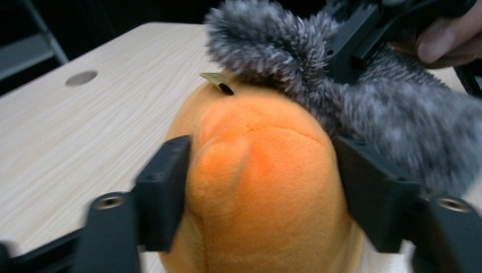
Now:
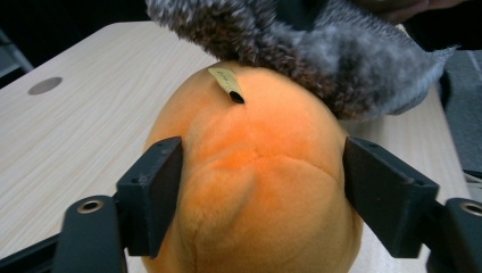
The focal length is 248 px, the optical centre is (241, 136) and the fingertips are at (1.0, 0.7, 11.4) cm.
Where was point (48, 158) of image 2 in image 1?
[79, 150]
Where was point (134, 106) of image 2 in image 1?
[165, 107]
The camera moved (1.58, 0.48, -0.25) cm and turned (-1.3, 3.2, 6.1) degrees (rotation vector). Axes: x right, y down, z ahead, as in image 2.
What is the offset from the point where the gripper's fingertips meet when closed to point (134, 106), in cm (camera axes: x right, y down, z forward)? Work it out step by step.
Match in image 1: (165, 107)
Lens distortion: small
Corrected for the turn = (165, 107) rotated by (1.3, -3.2, -6.1) degrees = (146, 110)
Disparity in x = 146 − 134 = 12 px
Pixels from centre = 146 − 241 = -95 px
Depth = (focal length × move right − pixels from centre × move ahead) ÷ disparity = (248 × 1.58 − (-95) × (-0.25)) ÷ 12 = (391.84 − 23.75) ÷ 12 = 368.09 ÷ 12 = 30.7 cm
Right of the camera = (x − centre x) × depth ÷ focal length = (134 − 241) × 30.7 ÷ 248 = -13.2 cm
Down from the camera = (y − centre y) × depth ÷ focal length = (106 − 136) × 30.7 ÷ 248 = -3.7 cm
Offset = (right, down, depth) − fingertips = (-13.2, -3.7, 30.7) − (1.0, 0.7, 11.4) = (-14.2, -4.4, 19.3) cm
Between the fingers? no
